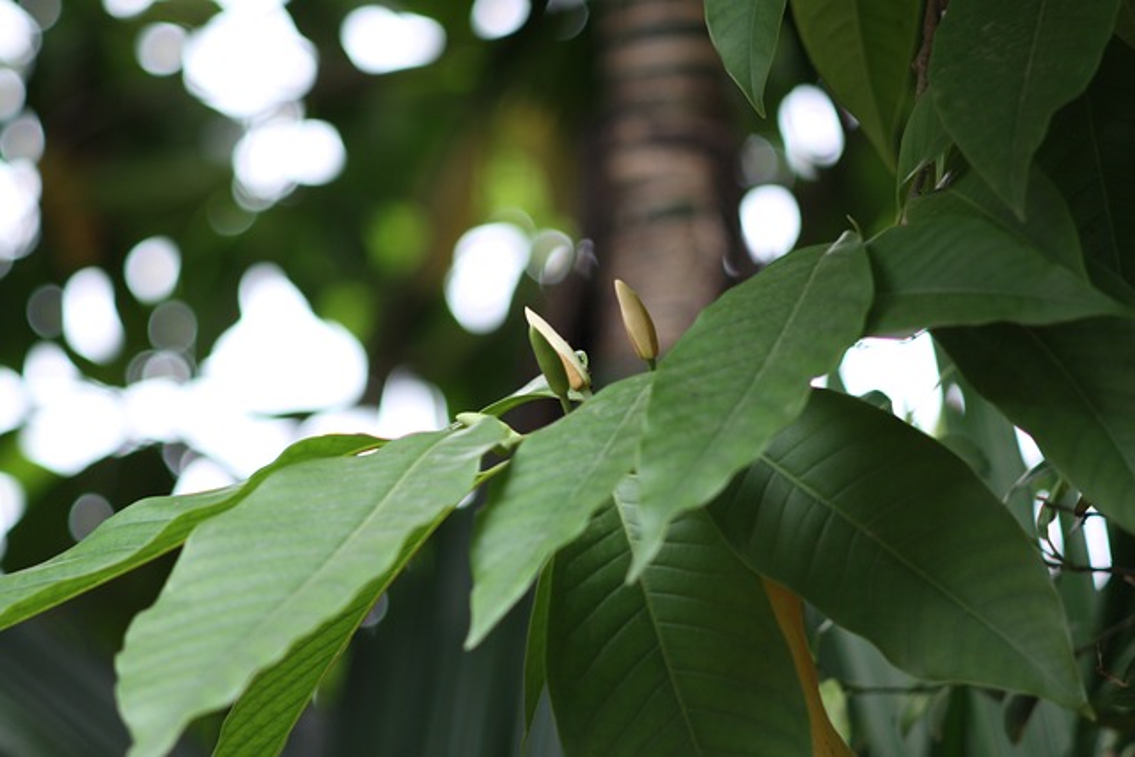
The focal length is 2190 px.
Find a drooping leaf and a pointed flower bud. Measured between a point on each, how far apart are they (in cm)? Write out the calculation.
Drooping leaf: at (901, 550), depth ≈ 72.0 cm
Pointed flower bud: at (637, 323), depth ≈ 84.8 cm
Offset across the image ≈ 11.4 cm
Depth offset = 84.8 - 72.0 = 12.8 cm
Total distance = sqrt(offset across the image^2 + depth offset^2) = sqrt(11.4^2 + 12.8^2) = 17.1 cm
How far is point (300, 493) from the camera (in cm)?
68.9
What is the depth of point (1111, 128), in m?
0.810
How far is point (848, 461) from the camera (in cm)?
74.3
